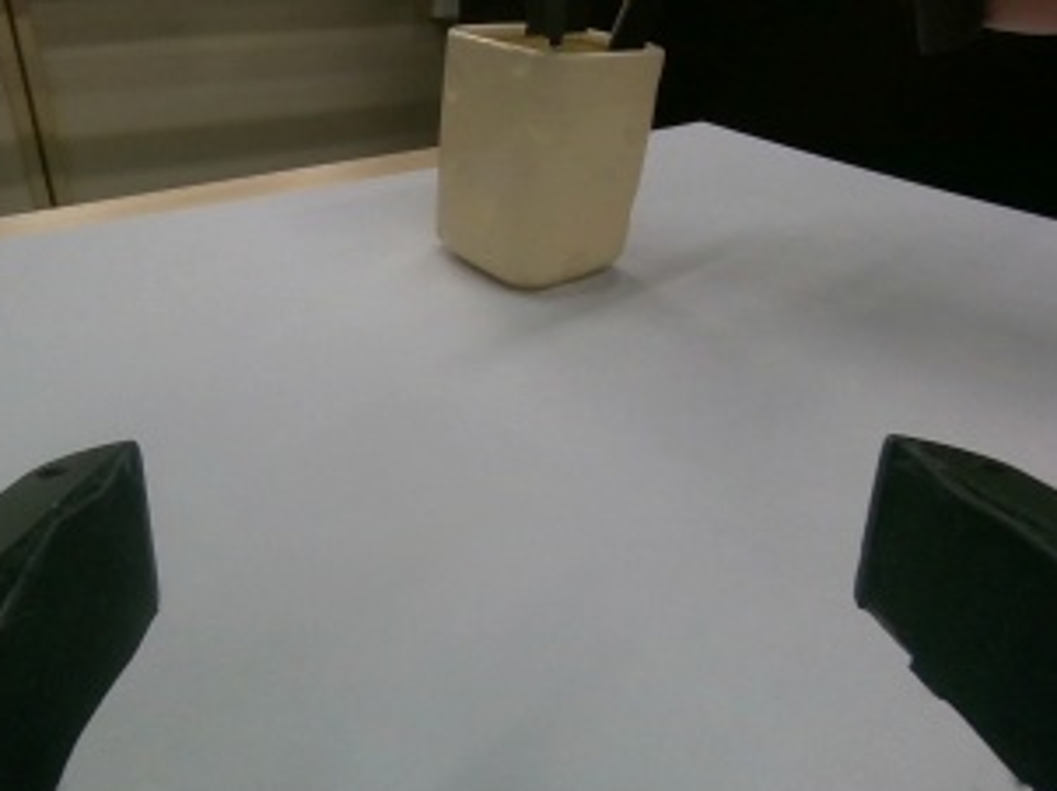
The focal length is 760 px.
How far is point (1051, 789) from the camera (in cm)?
6.8
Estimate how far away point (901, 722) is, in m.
0.186
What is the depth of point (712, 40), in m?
1.160
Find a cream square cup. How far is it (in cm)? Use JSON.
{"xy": [547, 110], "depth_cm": 32.0}
